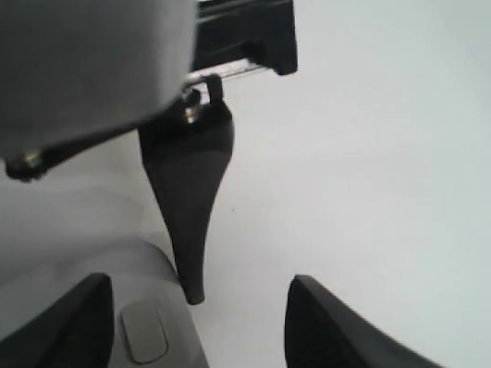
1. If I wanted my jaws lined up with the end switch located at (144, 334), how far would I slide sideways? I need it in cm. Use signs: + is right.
-1.7
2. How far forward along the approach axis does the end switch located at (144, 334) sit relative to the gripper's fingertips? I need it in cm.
2.1
